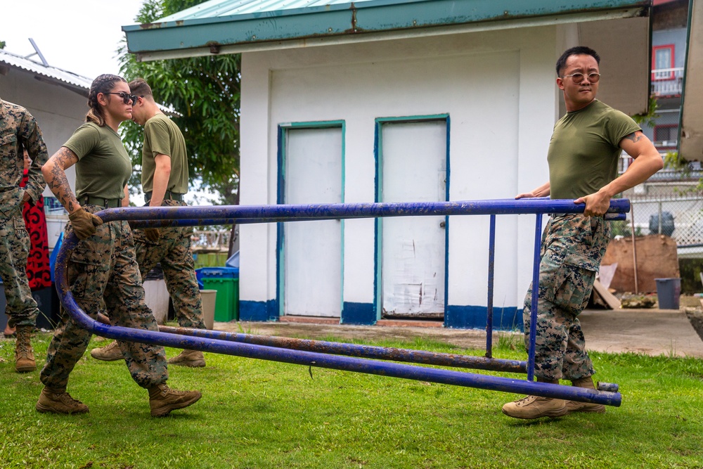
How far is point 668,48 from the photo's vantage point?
32.8m

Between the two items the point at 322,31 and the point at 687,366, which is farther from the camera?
the point at 322,31

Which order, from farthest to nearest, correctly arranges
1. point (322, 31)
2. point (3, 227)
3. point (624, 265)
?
point (624, 265)
point (322, 31)
point (3, 227)

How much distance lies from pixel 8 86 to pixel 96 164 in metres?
5.40

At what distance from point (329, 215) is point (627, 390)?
2.50 m

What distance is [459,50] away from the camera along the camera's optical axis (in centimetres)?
692

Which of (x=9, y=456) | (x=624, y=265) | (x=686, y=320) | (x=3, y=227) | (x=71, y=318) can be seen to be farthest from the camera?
(x=624, y=265)

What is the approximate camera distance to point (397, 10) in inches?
250

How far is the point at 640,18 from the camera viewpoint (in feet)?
25.0

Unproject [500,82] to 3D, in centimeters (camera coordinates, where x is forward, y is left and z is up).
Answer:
(684, -154, 158)

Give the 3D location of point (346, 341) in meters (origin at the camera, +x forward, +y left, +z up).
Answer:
(5.72, 0.04, -0.93)

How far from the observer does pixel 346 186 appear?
732 cm

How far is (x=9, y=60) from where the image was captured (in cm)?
716

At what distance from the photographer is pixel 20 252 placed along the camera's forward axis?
173 inches

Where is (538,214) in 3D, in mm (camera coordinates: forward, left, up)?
(2619, -741, 81)

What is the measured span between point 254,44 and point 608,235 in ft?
16.0

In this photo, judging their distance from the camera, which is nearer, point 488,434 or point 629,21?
point 488,434

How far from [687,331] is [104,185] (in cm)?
611

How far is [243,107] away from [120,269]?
15.3ft

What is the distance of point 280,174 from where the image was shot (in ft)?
24.9

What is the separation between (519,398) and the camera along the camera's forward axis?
3.83 m

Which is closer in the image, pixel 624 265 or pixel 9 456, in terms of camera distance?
pixel 9 456

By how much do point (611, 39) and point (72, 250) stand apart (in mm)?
7434
